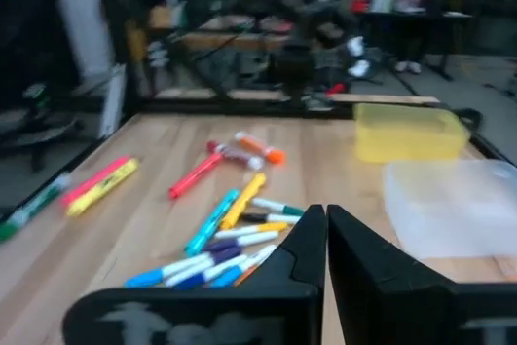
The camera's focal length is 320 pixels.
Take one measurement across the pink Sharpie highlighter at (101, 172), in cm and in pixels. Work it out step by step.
True size ≈ 12.2 cm
Endpoints: (62, 202), (126, 155)
Apparent size = √((126 - 62)² + (202 - 155)²) = 79 px
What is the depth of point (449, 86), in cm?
398.0
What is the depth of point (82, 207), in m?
0.411
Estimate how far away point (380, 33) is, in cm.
402.5
